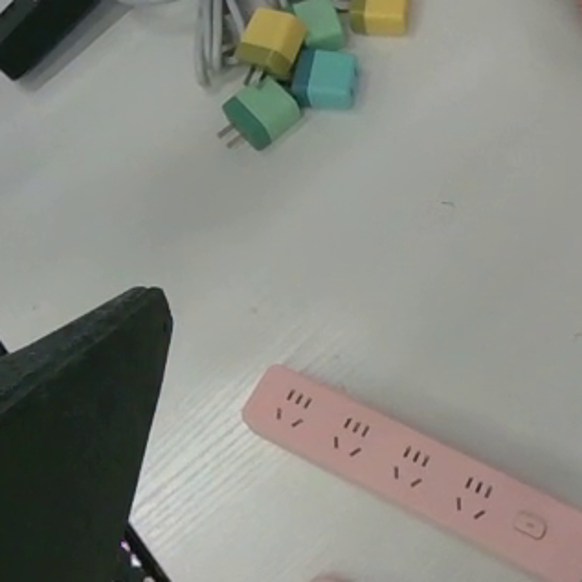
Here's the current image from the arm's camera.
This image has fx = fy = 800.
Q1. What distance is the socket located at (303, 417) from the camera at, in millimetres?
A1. 503 millimetres

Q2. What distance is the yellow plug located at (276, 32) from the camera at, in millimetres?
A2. 600 millimetres

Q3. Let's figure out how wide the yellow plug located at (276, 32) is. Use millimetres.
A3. 45 millimetres

